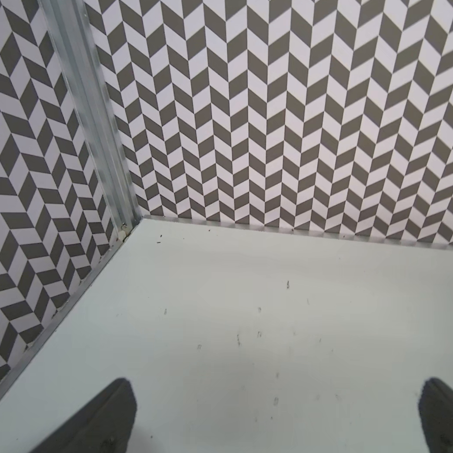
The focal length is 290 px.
**Question:** I need to center on the thin metal strip @ (63, 36). Shift left or right?
**Answer:** Left

**Question:** What forward distance along the gripper's pointing direction separates the fingertips from the thin metal strip @ (63, 36)?
**Answer:** Approx. 0.340 meters

**Question:** How far is the thin metal strip @ (63, 36) displaced vertically from the end effector's aim, in the end effector frame?
**Answer:** Up: 0.115 meters

